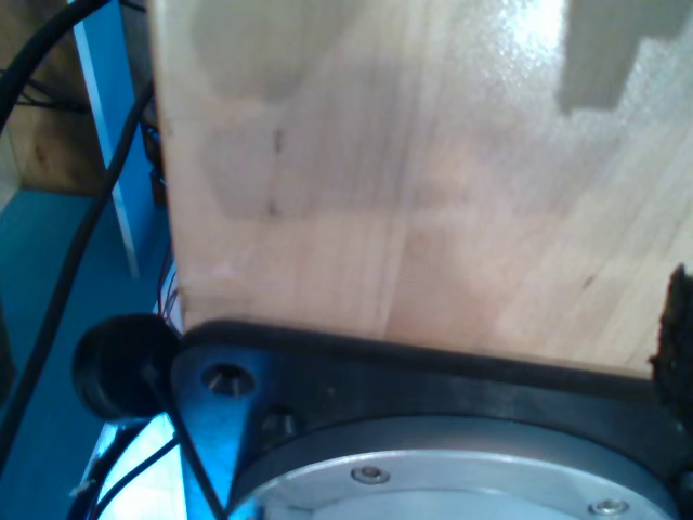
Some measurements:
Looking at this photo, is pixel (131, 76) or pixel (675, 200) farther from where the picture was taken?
pixel (131, 76)

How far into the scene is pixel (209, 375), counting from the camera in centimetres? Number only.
13.5

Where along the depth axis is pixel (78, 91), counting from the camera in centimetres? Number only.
102.5

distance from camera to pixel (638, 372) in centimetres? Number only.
12.9

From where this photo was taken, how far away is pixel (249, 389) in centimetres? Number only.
13.7

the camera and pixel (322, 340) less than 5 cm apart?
No.

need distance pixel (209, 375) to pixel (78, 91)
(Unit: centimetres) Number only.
101.0

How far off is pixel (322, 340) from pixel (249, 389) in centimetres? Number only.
2.0

